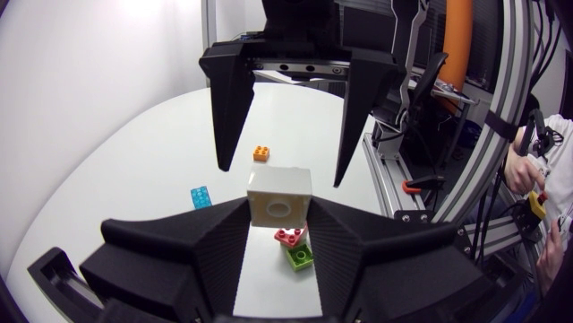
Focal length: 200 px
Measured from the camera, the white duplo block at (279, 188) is 9.6 centimeters away.
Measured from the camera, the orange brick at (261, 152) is 47.3 centimeters away.
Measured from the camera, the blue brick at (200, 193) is 33.5 centimeters away.
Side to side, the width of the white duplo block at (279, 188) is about 3.0 centimeters.
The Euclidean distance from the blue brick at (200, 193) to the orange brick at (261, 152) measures 18.5 centimeters.
